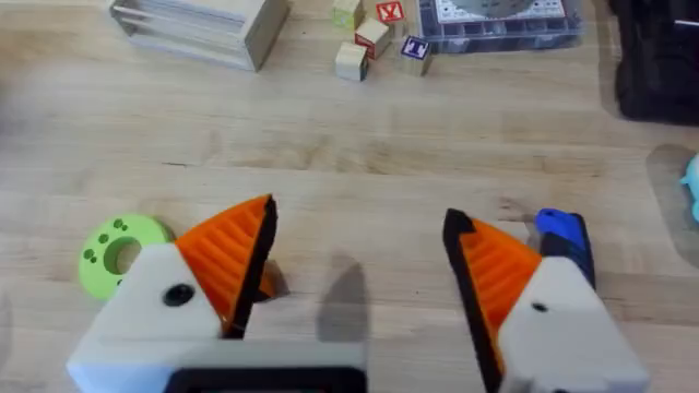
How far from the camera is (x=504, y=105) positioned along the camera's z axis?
0.460 meters

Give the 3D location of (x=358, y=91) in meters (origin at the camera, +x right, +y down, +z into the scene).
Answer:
(0.005, -0.118, 0.475)

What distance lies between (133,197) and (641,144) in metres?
0.556

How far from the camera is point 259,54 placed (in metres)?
0.481

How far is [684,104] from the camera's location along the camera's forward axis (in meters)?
0.404

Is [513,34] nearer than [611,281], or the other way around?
[611,281]

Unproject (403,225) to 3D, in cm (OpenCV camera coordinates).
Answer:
(5.0, 3.6, 41.1)

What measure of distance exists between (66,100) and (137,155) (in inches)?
5.08

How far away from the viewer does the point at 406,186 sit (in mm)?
427

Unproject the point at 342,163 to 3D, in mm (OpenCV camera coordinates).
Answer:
(-13, -30, 440)

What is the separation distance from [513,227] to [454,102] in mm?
159

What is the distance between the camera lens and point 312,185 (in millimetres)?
432

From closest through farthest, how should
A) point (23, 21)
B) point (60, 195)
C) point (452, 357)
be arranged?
point (452, 357) < point (60, 195) < point (23, 21)

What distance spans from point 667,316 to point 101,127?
62.6 cm

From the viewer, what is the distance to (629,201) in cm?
41.2

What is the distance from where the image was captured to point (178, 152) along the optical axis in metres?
0.453

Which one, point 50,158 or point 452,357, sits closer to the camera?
point 452,357

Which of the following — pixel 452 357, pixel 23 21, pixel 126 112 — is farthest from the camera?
pixel 23 21

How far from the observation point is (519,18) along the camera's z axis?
0.464 metres

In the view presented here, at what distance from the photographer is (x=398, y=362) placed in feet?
1.191

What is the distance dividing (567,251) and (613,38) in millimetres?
302

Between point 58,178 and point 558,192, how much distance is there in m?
0.545

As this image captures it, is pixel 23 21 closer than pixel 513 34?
No
